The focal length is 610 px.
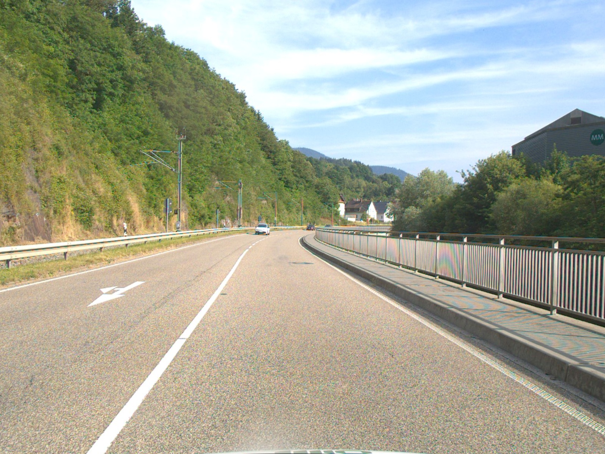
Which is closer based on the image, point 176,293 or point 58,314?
point 58,314

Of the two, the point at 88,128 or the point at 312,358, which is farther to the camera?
the point at 88,128

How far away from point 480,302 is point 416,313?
1240 millimetres

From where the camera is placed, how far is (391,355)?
719cm

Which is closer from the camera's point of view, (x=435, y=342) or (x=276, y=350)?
(x=276, y=350)

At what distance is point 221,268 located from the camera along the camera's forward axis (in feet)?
70.4

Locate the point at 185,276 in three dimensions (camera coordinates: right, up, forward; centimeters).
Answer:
(-338, -136, 1761)

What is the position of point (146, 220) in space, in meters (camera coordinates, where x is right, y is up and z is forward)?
(-18.23, 0.79, 70.86)

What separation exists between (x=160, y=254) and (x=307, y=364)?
23.2 m

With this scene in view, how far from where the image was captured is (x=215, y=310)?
10.7 meters

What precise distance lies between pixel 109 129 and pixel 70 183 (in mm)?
18071

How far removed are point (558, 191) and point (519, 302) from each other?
202 feet

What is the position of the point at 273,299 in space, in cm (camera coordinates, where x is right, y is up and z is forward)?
(-61, -143, 1271)

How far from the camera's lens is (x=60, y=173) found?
4563 cm

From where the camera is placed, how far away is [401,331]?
8.92 meters

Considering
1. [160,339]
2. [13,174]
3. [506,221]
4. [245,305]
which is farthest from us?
[506,221]

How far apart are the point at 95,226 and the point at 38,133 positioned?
39.9 ft

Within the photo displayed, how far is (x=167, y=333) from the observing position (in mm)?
8384

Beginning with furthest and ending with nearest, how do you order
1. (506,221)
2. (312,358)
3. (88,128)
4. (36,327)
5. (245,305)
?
(506,221) > (88,128) > (245,305) > (36,327) > (312,358)

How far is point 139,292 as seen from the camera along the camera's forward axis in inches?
525

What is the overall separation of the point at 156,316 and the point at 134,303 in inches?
70.1

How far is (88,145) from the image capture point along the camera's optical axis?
60.3 m

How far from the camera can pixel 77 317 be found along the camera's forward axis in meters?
9.61
